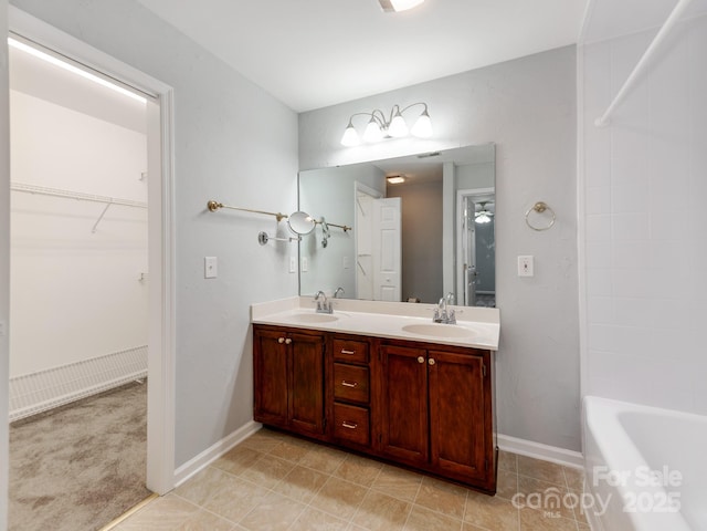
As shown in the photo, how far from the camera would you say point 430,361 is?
5.37 ft

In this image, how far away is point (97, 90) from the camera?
2.27 meters

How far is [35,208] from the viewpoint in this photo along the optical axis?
2.47m

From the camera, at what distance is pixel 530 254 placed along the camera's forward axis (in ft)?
6.25

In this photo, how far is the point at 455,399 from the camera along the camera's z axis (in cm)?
159

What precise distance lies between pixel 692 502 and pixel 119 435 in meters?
3.03

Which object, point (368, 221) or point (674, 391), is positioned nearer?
point (674, 391)

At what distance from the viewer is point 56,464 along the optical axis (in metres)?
1.83

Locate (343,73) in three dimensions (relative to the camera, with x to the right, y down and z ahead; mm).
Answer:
(-67, -1231, 2086)

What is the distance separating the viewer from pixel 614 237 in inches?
66.6

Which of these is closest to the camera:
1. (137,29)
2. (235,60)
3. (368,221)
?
(137,29)

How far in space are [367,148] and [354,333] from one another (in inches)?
54.1

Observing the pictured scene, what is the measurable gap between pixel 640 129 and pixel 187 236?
7.86ft

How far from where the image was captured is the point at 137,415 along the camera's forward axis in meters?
2.42

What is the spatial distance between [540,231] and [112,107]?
10.6 feet

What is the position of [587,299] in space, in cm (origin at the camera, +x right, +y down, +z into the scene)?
(127, 18, 176)

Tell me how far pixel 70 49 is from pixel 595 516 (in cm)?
281

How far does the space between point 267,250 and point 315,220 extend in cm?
47

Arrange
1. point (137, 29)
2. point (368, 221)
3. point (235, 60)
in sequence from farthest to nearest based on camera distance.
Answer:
1. point (368, 221)
2. point (235, 60)
3. point (137, 29)

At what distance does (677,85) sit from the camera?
1.56m

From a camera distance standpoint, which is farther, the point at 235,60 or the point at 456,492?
the point at 235,60

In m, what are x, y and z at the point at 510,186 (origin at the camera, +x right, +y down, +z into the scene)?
(0.95, -0.48, 1.96)

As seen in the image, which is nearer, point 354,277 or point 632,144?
point 632,144
